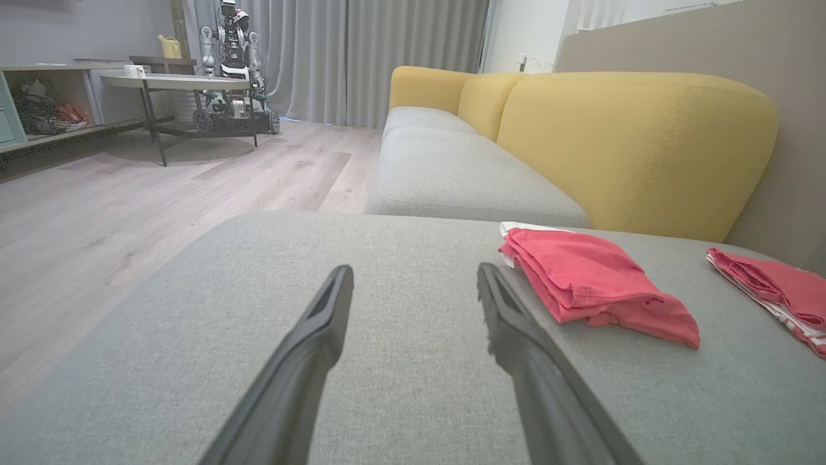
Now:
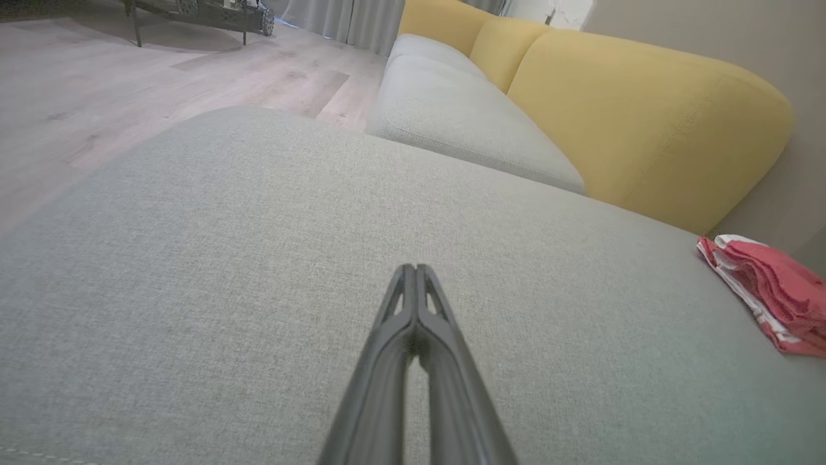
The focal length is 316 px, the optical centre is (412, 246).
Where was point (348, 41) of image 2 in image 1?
[347, 123]
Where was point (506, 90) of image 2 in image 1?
[495, 139]
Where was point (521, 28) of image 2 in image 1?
[497, 81]
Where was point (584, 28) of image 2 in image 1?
[556, 68]
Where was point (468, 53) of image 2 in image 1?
[456, 112]
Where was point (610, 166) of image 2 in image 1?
[606, 191]
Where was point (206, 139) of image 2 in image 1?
[217, 253]
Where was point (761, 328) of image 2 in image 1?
[793, 334]
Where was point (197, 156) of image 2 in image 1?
[209, 271]
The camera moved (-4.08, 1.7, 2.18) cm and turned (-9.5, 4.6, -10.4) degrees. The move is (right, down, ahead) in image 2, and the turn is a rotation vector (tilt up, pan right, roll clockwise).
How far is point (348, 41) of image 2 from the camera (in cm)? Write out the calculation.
Match in image 1: (347, 123)
Lens distortion: small
With the camera's turn undone = (347, 123) rotated by (9.5, -4.6, 10.4) degrees = (344, 41)
Disparity in x = 344 - 348 = -4 px, too small to triangulate
Depth by eye: about 337.8 cm
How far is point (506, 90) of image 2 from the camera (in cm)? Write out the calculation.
Match in image 1: (495, 139)
Lens distortion: small
With the camera's turn undone = (495, 139) rotated by (9.5, -4.6, 10.4) degrees = (497, 96)
Disparity in x = 497 - 506 = -9 px, too small to triangulate
Depth by eye: about 164.6 cm
